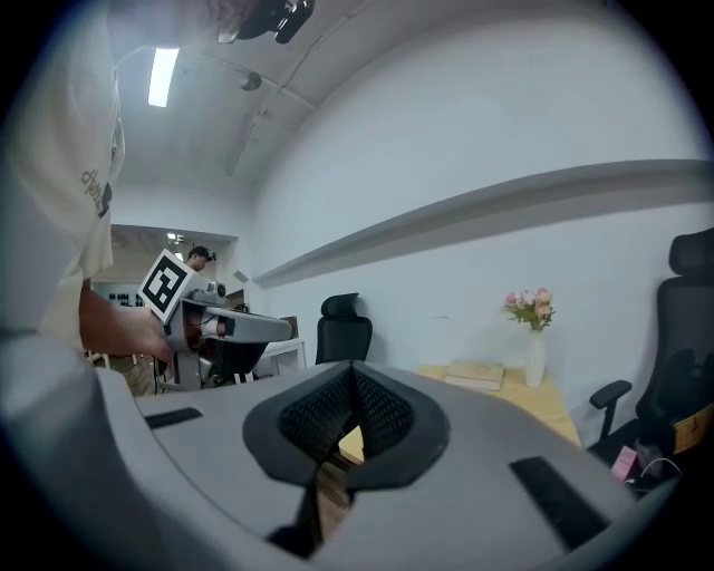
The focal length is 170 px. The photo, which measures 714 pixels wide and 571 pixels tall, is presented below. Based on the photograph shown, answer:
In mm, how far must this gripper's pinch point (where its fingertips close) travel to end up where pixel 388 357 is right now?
970

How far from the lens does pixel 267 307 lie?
2149mm

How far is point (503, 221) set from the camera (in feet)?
1.919

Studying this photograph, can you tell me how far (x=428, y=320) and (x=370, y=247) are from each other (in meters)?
0.556

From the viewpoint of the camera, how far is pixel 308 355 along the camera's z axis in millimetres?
1503

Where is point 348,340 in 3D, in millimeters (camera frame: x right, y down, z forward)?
(-48, 354, 982)

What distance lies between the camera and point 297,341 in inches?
59.47

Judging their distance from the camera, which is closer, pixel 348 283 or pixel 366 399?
pixel 366 399

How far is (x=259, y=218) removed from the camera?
6.632 feet

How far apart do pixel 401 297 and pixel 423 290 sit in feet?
0.437

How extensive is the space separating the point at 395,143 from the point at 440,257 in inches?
26.03

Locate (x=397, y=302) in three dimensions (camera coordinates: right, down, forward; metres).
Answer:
(0.232, 0.117, 0.932)

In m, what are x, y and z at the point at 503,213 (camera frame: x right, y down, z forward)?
(0.658, -0.307, 0.582)

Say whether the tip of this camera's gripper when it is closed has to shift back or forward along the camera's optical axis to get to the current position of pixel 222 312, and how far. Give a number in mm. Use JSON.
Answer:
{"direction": "forward", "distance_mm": 47}

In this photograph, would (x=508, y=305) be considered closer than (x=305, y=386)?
No

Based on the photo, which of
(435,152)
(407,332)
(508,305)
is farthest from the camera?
(407,332)

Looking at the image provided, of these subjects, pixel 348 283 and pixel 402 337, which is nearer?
pixel 402 337

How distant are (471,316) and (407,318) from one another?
1.075 ft

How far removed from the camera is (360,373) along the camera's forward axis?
95 millimetres

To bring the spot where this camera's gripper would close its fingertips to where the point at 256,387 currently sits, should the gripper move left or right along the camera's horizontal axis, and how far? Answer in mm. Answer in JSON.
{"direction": "left", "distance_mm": 42}

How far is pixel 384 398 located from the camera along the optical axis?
76mm

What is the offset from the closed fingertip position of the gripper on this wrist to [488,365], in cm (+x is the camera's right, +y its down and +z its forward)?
(56.4, 30.0, 45.9)

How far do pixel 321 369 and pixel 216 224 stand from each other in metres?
2.778

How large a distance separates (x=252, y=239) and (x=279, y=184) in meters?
0.952

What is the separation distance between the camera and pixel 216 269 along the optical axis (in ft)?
10.450

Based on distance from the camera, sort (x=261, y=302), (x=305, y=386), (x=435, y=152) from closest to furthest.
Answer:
1. (x=305, y=386)
2. (x=435, y=152)
3. (x=261, y=302)

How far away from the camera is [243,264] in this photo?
6.981 ft
